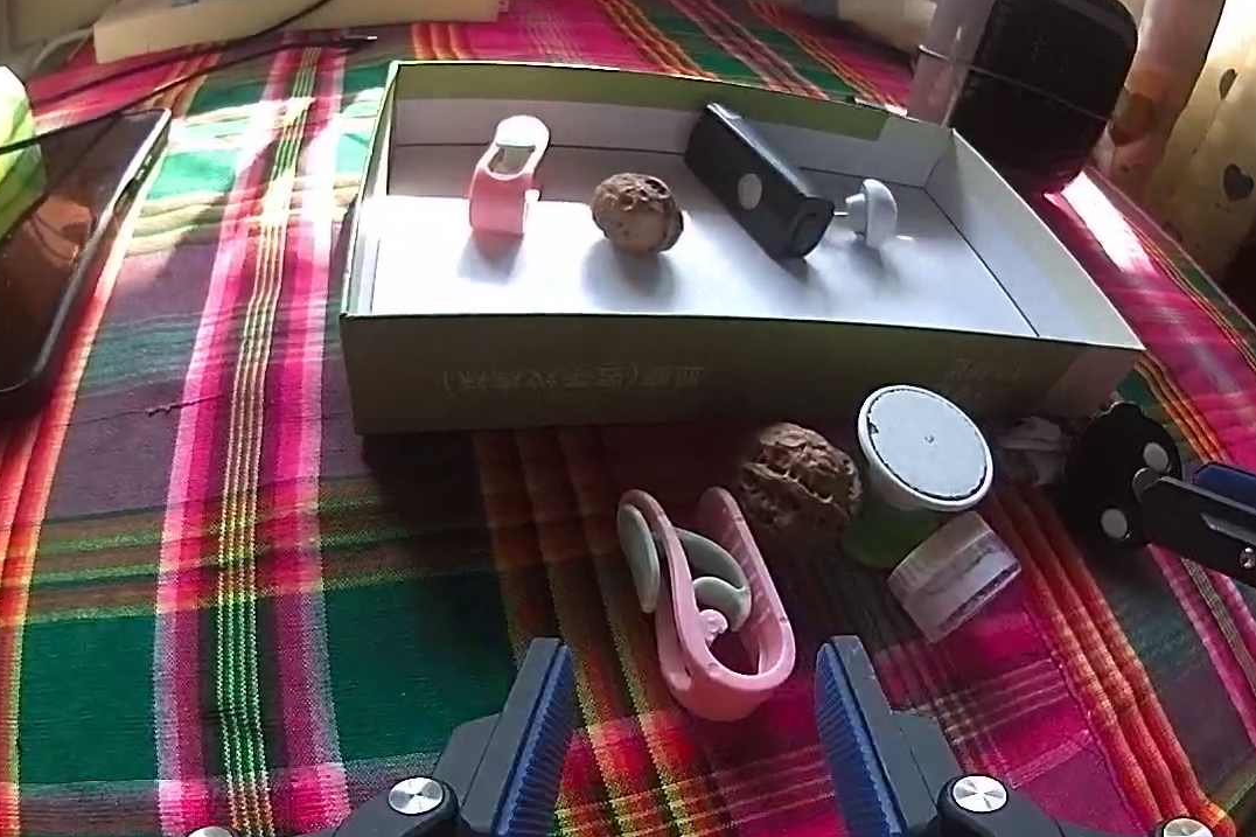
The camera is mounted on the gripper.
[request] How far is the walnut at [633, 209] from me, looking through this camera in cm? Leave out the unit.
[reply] 20.1
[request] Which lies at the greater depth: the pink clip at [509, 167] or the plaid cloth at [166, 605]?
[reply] pink clip
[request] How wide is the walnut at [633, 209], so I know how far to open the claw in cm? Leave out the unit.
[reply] 2.7
